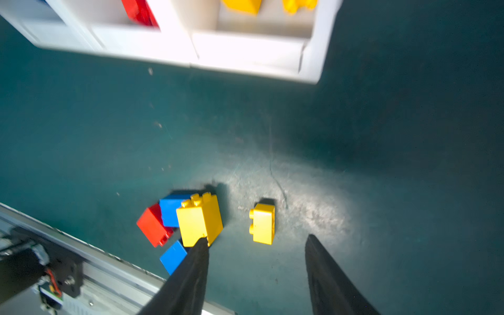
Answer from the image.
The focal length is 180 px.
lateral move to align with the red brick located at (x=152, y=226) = 12 cm left
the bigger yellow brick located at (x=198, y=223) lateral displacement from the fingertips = 5 cm left
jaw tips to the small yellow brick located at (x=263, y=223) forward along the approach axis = 6 cm
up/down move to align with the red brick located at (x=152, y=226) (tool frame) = 9 cm down
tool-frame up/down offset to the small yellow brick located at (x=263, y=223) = 6 cm down
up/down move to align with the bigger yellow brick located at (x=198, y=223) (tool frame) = 6 cm down
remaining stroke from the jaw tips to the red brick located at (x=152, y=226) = 9 cm
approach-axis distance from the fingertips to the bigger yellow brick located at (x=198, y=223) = 7 cm
